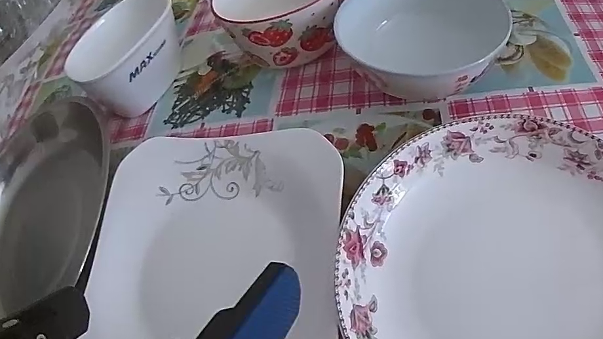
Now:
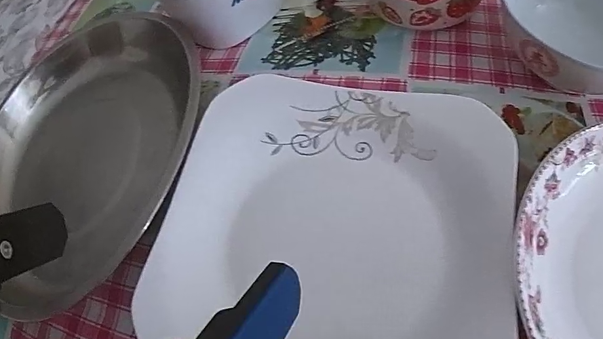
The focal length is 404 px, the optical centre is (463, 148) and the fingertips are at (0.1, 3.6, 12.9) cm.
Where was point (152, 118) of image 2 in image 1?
[87, 188]
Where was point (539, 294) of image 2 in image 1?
[375, 303]
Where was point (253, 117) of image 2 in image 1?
[149, 176]
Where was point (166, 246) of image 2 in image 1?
[95, 295]
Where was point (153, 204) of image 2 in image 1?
[82, 260]
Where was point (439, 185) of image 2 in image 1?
[288, 212]
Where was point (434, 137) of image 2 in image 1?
[282, 169]
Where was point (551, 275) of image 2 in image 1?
[390, 285]
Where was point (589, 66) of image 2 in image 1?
[412, 75]
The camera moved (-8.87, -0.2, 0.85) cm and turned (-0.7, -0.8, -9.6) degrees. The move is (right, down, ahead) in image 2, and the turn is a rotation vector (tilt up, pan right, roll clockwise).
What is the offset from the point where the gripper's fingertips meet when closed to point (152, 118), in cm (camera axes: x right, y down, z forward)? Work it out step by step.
Match in image 1: (87, 188)
Lens distortion: too large to triangulate
Depth by eye ≈ 21.1 cm
Right of the camera ≈ -20.9 cm
Down from the camera ≈ -2.0 cm
From the fingertips = (right, down, depth) − fingertips = (-20.9, -2.0, 21.1) − (0.1, 3.6, 12.9) = (-21.0, -5.6, 8.2) cm
Between the fingers? no
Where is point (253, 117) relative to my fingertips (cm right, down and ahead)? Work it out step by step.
Match in image 1: (149, 176)
Lens distortion: too large to triangulate
Depth by eye ≈ 19.8 cm
Right of the camera ≈ -11.4 cm
Down from the camera ≈ -1.7 cm
From the fingertips = (right, down, depth) − fingertips = (-11.4, -1.7, 19.8) − (0.1, 3.6, 12.9) = (-11.5, -5.3, 6.9) cm
Between the fingers? no
